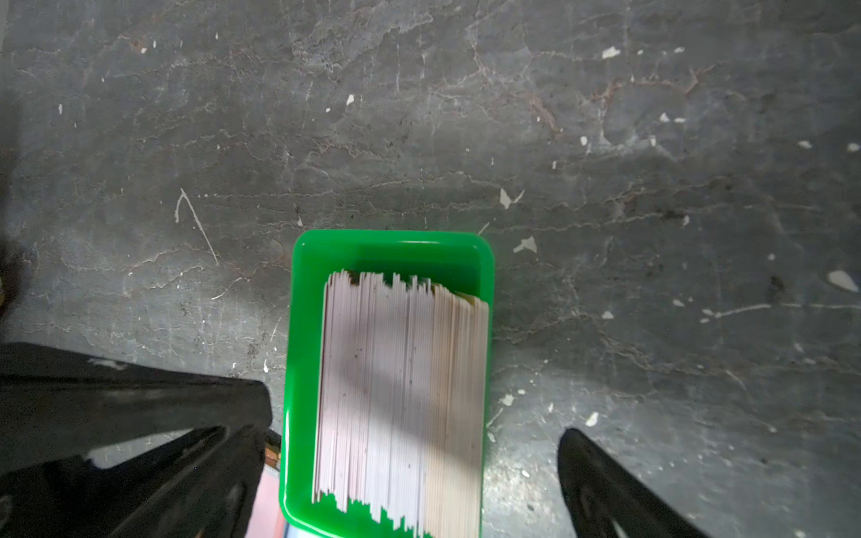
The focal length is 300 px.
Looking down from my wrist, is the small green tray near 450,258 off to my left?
Nope
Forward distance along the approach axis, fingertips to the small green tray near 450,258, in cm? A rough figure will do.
Something like 5 cm.
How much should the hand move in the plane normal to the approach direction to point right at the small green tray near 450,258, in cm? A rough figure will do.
It's 2 cm to the right and 4 cm up.
